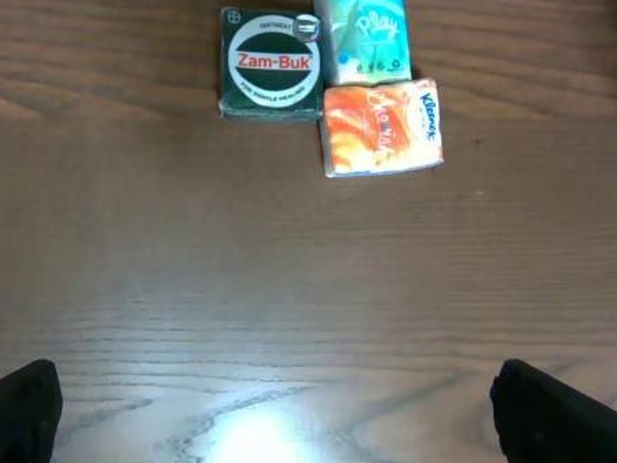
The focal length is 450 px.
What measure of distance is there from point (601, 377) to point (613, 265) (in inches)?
3.31

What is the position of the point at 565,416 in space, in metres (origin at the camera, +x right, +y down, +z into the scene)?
(0.041, 0.030, 0.074)

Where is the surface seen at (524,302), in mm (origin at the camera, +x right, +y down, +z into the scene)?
(155, 52, 334)

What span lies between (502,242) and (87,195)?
0.935 feet

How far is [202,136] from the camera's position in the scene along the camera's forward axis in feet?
0.93

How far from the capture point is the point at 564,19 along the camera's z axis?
33.3 cm

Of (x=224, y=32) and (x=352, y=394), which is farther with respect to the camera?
(x=352, y=394)

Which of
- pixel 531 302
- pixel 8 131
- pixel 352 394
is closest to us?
pixel 8 131

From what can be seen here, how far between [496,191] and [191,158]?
0.21 m

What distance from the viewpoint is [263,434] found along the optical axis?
29.9 centimetres

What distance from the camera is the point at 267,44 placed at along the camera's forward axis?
267mm

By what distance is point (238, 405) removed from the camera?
0.968 feet

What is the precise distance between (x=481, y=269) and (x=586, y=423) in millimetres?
269

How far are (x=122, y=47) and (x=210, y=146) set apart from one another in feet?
0.27

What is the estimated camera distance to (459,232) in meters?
0.32

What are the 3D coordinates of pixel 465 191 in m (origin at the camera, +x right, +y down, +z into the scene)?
(0.109, -0.028, 0.322)

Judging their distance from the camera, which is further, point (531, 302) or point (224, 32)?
point (531, 302)

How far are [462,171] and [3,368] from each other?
1.083 feet

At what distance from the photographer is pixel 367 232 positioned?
1.013 feet

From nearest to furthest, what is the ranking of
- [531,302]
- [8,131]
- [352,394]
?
1. [8,131]
2. [352,394]
3. [531,302]

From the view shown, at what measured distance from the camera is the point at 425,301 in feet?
1.05

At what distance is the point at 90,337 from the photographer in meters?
0.27
